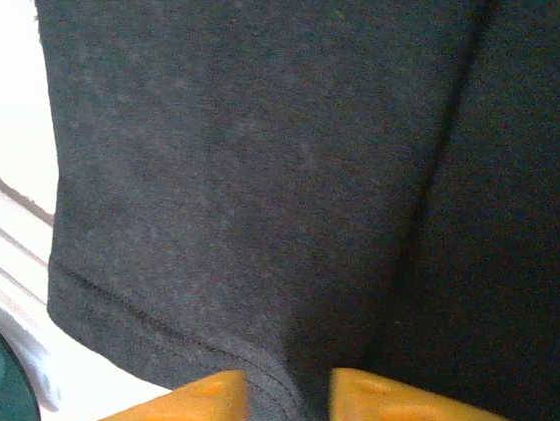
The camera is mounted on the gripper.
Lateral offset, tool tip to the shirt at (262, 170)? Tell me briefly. Close to 0.006 m to the left.
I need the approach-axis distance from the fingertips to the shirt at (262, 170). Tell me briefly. 0.013 m ahead.
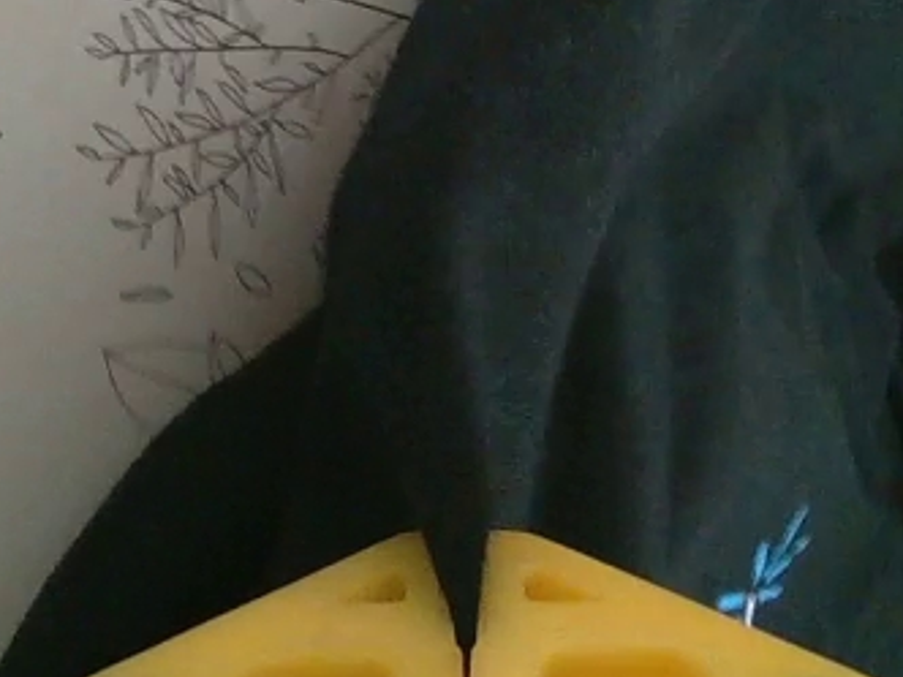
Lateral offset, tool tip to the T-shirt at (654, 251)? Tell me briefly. Close to 0.041 m to the right.
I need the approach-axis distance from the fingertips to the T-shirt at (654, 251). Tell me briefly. 0.124 m ahead.
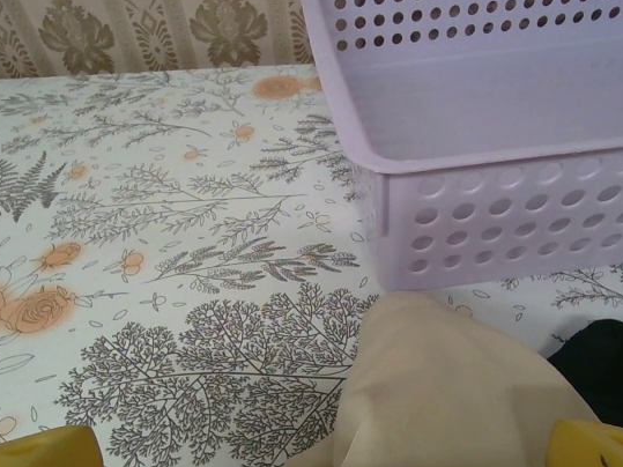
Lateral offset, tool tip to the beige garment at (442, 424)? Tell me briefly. Close to 0.027 m to the right.
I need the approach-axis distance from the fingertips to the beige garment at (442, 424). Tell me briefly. 0.010 m ahead.
